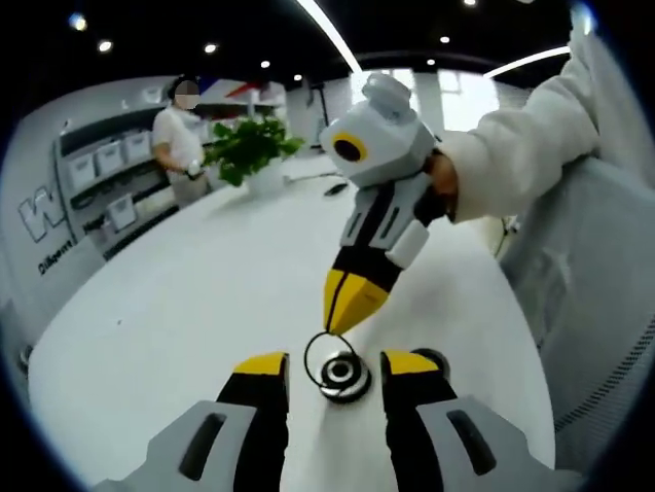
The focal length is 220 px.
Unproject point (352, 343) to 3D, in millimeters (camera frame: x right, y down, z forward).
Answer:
(23, 91, 189)

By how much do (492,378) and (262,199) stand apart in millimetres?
759

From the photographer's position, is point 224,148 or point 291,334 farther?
point 224,148

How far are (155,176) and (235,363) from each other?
8.869ft

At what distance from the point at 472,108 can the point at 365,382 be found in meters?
5.439

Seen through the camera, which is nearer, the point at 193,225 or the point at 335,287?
the point at 335,287

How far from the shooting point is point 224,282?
31.1 centimetres

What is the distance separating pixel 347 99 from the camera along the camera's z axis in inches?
157.87

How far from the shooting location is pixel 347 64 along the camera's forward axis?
3.555 m

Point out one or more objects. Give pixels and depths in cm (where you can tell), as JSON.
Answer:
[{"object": "thin black rubber ring", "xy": [327, 357]}, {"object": "person", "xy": [184, 134]}, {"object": "metal wheel", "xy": [344, 379], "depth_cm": 14.0}]

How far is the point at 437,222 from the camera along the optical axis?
37.0 centimetres

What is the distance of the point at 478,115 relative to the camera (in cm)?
331.4

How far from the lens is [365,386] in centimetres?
13.9

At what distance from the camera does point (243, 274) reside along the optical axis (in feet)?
1.059

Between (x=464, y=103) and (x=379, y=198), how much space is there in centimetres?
527.8

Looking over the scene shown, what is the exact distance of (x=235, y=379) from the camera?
2.99 inches

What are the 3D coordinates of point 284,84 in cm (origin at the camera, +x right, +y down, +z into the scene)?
(-99.9, -367.6, 392.1)

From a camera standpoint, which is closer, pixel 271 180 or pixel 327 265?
pixel 327 265
